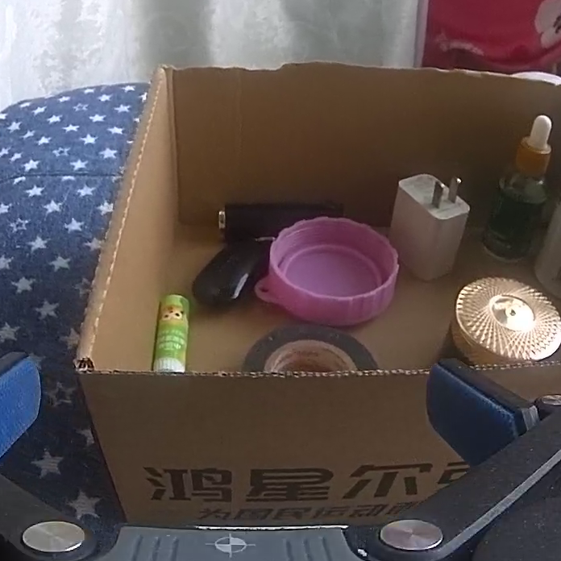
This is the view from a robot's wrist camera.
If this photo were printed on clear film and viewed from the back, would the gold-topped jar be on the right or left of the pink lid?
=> Left
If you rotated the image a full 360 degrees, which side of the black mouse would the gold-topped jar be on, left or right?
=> Right
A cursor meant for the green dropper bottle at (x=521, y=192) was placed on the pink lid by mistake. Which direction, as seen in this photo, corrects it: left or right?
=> Right
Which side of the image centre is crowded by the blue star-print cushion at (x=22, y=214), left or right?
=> Left
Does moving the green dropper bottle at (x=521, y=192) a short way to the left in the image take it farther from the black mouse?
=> No
